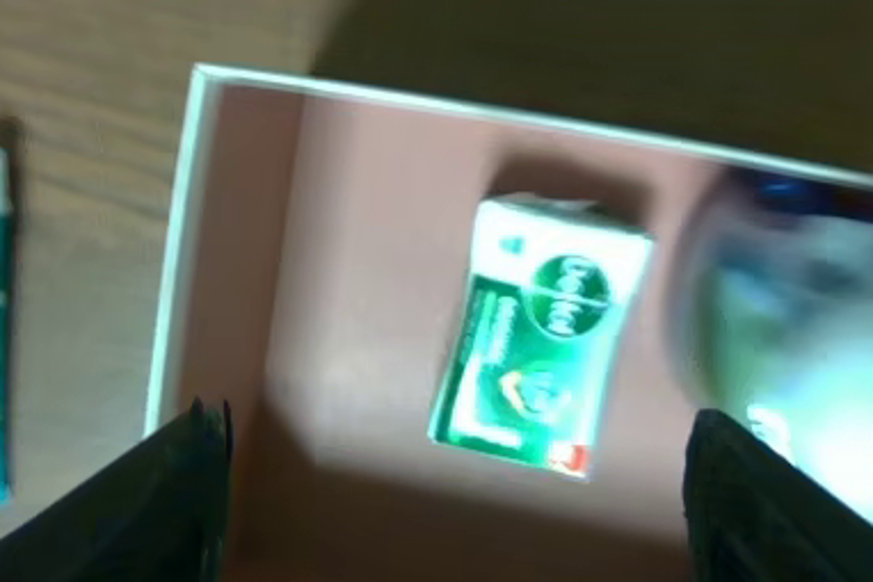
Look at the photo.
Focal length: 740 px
Would you say the gripper sits to the left of the green Dettol soap pack? Write 1 for yes and 0 for no.
1
If the gripper were moved 3 in forward, would its fingertips stop short of the green Dettol soap pack? Write 1 for yes and 0 for no.
1
